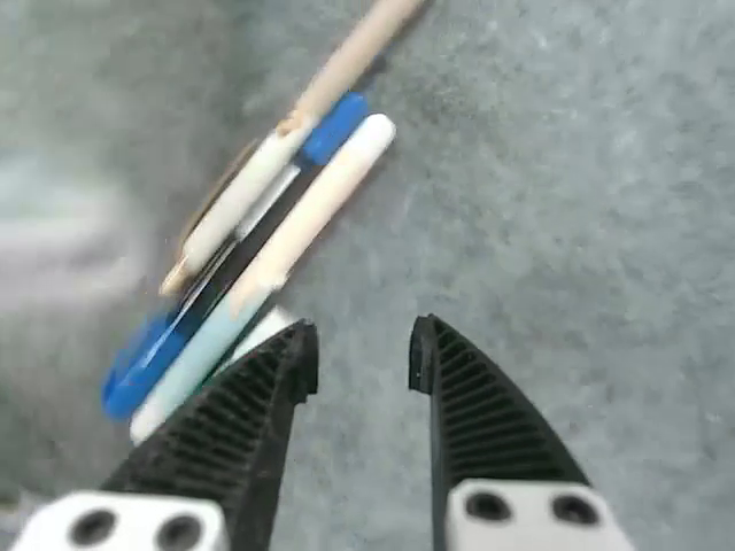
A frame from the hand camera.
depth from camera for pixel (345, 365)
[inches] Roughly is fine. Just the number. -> 7
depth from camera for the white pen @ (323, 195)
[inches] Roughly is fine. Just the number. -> 7
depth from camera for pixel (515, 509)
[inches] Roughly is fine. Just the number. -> 3
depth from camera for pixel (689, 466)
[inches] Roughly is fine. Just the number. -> 8
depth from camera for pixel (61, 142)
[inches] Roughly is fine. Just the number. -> 7
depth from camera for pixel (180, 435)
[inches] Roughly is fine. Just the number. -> 4
